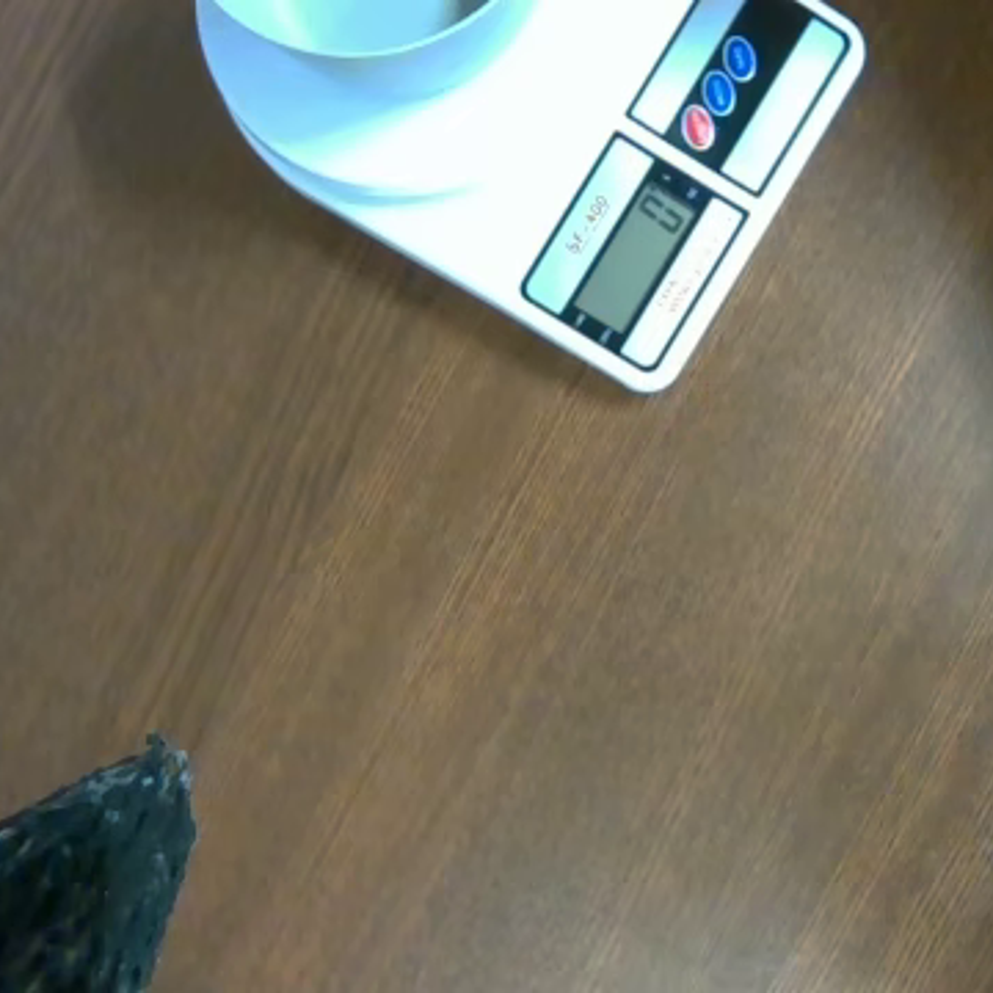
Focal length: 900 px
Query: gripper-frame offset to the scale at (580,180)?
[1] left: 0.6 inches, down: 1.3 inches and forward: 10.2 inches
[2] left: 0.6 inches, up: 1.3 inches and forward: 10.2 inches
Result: [2] left: 0.6 inches, up: 1.3 inches and forward: 10.2 inches
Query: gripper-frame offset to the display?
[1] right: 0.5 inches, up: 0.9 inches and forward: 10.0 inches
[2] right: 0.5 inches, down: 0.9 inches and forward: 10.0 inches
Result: [1] right: 0.5 inches, up: 0.9 inches and forward: 10.0 inches
